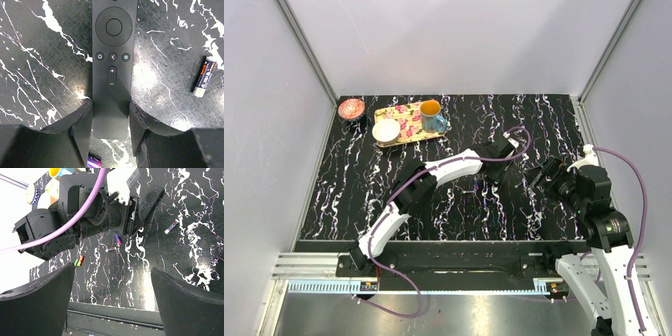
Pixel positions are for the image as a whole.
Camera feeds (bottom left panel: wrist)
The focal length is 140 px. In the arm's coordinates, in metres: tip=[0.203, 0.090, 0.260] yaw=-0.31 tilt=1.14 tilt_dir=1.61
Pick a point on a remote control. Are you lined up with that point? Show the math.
Remote control: pixel (149, 200)
Going straight down, the gripper lands at: (171, 272)
Error right in the picture: about -0.041 m
Error up in the picture: about 0.204 m
Picture right, in the arm's axes = (cos(yaw), sin(yaw)) = (cos(-0.31), sin(-0.31)) = (0.952, -0.305)
Picture up, in the arm's axes = (-sin(yaw), cos(yaw)) = (0.305, 0.952)
Move = error right * picture right + error up * picture up = -0.041 * (0.952, -0.305) + 0.204 * (0.305, 0.952) = (0.023, 0.207) m
Goal = tip + move = (0.203, 0.090) + (0.023, 0.207) = (0.226, 0.297) m
Length of the move = sqrt(0.023^2 + 0.207^2) = 0.208 m
Lined up (within 0.02 m)? 0.208 >= 0.02, so no
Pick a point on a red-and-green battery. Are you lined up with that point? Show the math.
Red-and-green battery: pixel (79, 261)
Going straight down, the gripper lands at: (171, 272)
Error right in the picture: about -0.336 m
Error up in the picture: about 0.046 m
Picture right, in the arm's axes = (cos(yaw), sin(yaw)) = (cos(-0.31), sin(-0.31)) = (0.952, -0.305)
Picture up, in the arm's axes = (-sin(yaw), cos(yaw)) = (0.305, 0.952)
Move = error right * picture right + error up * picture up = -0.336 * (0.952, -0.305) + 0.046 * (0.305, 0.952) = (-0.306, 0.146) m
Goal = tip + move = (0.203, 0.090) + (-0.306, 0.146) = (-0.103, 0.236) m
Length of the move = sqrt((-0.306)^2 + 0.146^2) = 0.339 m
Lined up (within 0.02 m)? 0.339 >= 0.02, so no
